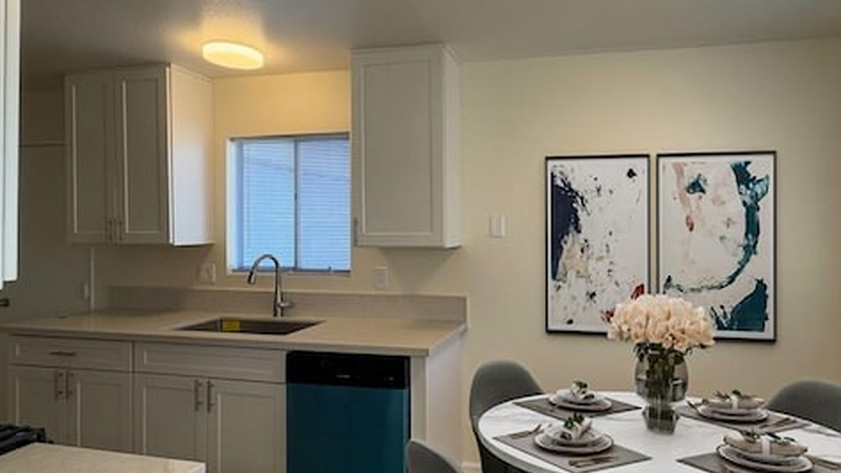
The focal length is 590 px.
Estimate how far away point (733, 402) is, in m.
2.021
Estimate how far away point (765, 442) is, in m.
1.582
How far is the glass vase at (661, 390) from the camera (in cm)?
181.4
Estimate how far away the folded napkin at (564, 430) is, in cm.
170.1
